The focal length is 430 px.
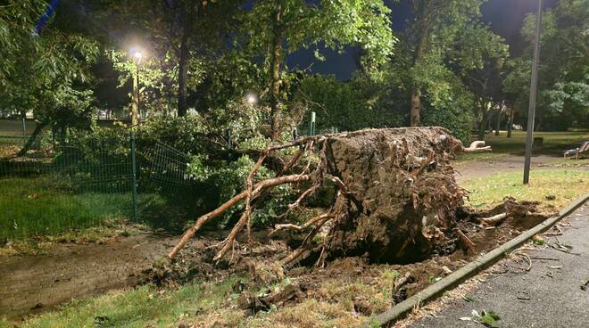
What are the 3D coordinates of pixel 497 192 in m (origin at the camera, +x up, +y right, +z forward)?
(-0.69, 4.85, 10.31)

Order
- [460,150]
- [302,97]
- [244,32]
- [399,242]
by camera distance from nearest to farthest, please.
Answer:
[399,242], [460,150], [244,32], [302,97]

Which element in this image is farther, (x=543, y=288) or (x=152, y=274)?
(x=152, y=274)

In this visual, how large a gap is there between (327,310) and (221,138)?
7190 millimetres

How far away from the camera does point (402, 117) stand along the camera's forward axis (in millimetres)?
23797

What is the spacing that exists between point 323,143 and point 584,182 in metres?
8.77

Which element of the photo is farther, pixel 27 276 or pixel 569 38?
pixel 569 38

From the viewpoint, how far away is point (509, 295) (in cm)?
461

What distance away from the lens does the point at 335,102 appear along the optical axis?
2202 centimetres

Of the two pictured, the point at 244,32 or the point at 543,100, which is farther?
the point at 543,100

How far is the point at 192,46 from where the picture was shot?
17.0 meters

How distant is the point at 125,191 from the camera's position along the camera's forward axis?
29.9 ft

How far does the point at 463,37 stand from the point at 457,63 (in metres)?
5.17

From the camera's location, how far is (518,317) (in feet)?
13.5

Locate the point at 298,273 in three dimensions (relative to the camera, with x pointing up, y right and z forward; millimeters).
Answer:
(-1395, 51, 5504)

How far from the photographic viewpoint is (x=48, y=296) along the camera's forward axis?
5641 mm

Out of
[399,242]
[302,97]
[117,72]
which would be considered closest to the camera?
[399,242]

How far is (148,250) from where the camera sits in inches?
295

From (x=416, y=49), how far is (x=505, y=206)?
16731 mm

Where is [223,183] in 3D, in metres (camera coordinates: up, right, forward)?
(-0.40, -1.50, 9.09)

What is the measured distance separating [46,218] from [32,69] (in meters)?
3.06

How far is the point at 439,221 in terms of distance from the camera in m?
6.64

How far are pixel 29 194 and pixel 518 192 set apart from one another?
10.4 m
